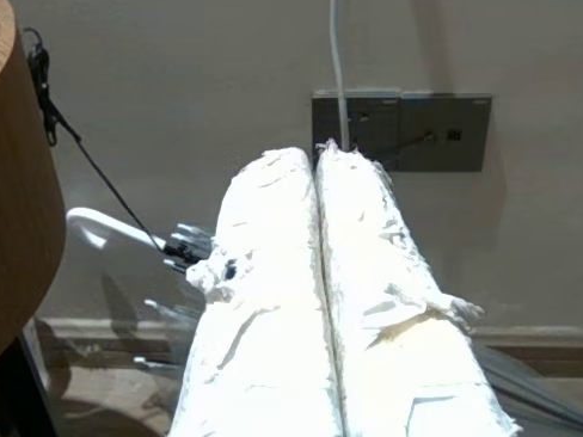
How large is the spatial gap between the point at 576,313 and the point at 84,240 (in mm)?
599

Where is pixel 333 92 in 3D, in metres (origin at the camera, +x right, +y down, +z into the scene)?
(0.041, -0.123, 0.762)

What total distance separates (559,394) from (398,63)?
49.6cm

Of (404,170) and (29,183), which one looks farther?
(404,170)

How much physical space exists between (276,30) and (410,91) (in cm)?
14.5

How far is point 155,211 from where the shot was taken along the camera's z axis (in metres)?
0.87

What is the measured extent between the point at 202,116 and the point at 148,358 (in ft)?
1.27

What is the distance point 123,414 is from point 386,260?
37.09 inches

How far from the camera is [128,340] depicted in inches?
40.03

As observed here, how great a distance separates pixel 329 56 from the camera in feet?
2.42

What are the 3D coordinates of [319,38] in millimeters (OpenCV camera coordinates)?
(26, -168, 727)

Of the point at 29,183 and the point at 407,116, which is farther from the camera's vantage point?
the point at 407,116

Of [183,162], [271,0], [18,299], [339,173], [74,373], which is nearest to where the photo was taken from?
[339,173]

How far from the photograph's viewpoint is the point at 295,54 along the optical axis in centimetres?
73.9

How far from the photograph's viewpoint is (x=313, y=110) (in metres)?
0.78

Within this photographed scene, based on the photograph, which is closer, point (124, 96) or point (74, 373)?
point (124, 96)

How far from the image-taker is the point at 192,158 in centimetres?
82.2

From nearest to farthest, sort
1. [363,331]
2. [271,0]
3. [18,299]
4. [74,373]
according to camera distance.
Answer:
[363,331] → [18,299] → [271,0] → [74,373]

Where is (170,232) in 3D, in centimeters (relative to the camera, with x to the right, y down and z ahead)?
(-14.1, 1.7, 88.9)

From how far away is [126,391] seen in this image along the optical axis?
1.00 metres

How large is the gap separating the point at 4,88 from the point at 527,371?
0.67 m

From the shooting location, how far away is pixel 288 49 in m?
0.73

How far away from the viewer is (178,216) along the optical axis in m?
0.88
